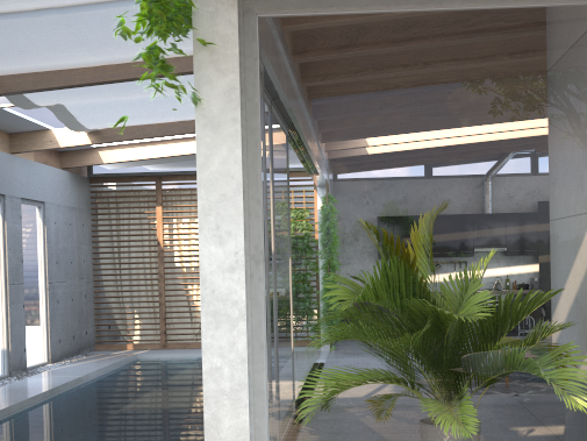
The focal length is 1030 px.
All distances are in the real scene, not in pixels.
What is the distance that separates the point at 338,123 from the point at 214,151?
57 cm

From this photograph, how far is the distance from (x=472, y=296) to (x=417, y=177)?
23.1 inches

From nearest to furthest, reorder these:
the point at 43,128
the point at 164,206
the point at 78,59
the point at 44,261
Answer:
1. the point at 78,59
2. the point at 43,128
3. the point at 44,261
4. the point at 164,206

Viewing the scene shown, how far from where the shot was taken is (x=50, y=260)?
52.5 ft

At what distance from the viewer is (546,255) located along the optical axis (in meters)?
4.60

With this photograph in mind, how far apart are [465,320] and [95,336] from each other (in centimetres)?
1458

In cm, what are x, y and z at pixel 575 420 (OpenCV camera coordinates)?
(127, 90, 456)

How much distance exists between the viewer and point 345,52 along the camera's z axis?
470 cm

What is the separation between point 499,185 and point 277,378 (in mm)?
1326

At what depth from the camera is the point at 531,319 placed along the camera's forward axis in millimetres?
4594

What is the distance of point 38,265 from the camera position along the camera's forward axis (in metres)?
15.6

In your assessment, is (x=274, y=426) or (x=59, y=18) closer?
(x=274, y=426)

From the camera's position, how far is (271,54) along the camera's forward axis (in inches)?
186

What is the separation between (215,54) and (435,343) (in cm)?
163

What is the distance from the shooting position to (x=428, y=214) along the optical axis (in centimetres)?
464

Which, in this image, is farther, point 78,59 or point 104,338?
point 104,338

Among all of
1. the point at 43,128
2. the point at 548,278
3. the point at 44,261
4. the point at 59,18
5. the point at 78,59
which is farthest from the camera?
the point at 44,261

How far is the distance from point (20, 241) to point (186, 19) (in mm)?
10571

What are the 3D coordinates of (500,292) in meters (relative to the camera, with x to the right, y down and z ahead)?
(0.93, 0.32, 4.61)

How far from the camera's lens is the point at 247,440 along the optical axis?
460cm

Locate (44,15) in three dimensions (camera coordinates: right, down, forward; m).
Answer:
(-2.03, -1.66, 8.59)

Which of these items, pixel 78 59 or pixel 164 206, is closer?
pixel 78 59

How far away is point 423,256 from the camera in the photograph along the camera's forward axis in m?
4.64
